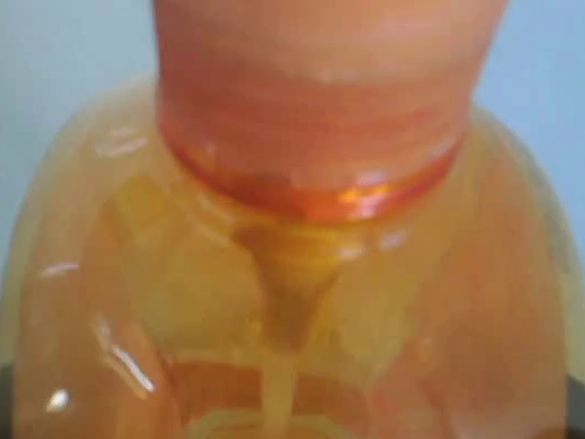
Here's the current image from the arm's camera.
Query: Less than 7 in from the camera: is that where pixel column 573, row 125 is? Answer yes or no.
Result: No.
Query: Give me the depth of pixel column 104, row 0. Use inches. Tell me briefly.
Result: It's 18.2 in away.
Query: Which one is farther, camera-wise: pixel column 16, row 78 or pixel column 501, row 55? Tell me briefly.
Result: That's pixel column 16, row 78.
